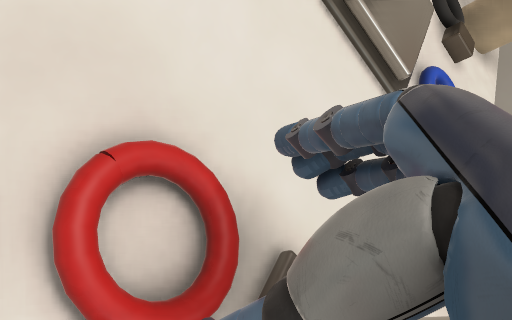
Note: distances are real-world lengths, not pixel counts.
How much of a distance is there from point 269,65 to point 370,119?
6.47 inches

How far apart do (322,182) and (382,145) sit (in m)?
0.042

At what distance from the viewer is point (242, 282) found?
217mm

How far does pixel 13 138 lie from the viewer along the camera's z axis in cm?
16.4

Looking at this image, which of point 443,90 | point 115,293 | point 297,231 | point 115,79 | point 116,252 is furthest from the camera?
point 297,231

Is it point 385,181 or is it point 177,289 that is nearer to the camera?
point 385,181

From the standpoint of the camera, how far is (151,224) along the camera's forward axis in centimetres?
19.2

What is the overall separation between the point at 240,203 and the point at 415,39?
27.5 centimetres

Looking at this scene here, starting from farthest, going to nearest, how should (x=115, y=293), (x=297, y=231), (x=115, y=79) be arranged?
(x=297, y=231) → (x=115, y=79) → (x=115, y=293)

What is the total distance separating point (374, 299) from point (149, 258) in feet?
0.425

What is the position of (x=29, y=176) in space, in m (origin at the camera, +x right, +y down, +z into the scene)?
(-0.087, 0.006, 0.164)

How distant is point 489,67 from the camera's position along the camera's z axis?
634 millimetres

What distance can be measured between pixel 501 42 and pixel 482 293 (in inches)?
25.33

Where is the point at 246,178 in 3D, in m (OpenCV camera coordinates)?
(-0.005, 0.010, 0.239)

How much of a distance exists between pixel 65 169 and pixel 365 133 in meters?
0.119

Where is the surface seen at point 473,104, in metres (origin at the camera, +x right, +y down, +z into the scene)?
(0.048, -0.012, 0.095)

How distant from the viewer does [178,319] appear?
170mm

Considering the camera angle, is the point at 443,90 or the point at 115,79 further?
the point at 115,79

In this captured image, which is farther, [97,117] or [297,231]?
[297,231]

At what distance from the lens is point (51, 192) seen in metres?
0.167

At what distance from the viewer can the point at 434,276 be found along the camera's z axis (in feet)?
0.242

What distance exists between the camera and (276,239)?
24.1 centimetres

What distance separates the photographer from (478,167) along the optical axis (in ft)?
0.246
